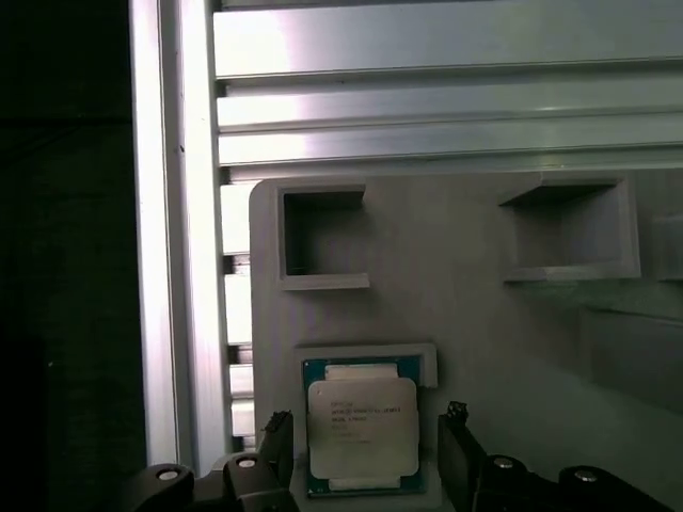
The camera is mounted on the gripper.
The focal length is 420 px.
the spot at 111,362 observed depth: 39.9 inches.
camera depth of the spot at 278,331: 7.1 inches.
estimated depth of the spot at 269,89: 7.6 inches.
